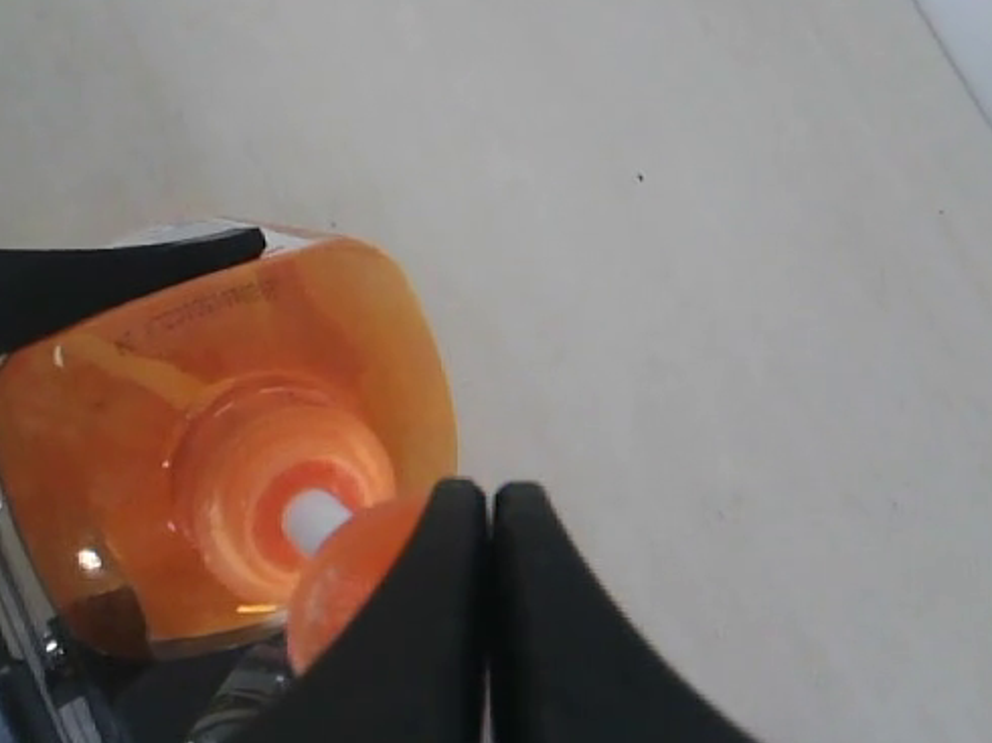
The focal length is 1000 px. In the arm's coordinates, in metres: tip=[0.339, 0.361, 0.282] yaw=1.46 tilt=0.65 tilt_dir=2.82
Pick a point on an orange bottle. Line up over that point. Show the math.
Orange bottle: pixel (122, 432)
Where the gripper would land: (366, 565)
Gap right in the image: about -0.055 m
Gap up in the image: about 0.021 m
Image right, in the arm's axes = (cos(yaw), sin(yaw)) = (cos(1.46), sin(1.46)) = (0.111, 0.994)
Image up, in the arm's axes = (-sin(yaw), cos(yaw)) = (-0.994, 0.111)
Move = gap right * image right + gap up * image up = -0.055 * (0.111, 0.994) + 0.021 * (-0.994, 0.111) = (-0.027, -0.052) m
New position = tip + move = (0.339, 0.361) + (-0.027, -0.052) = (0.312, 0.309) m
Distance to move = sqrt((-0.027)^2 + (-0.052)^2) = 0.059 m
Already lined up (within 0.02 m)? 0.059 >= 0.02, so no
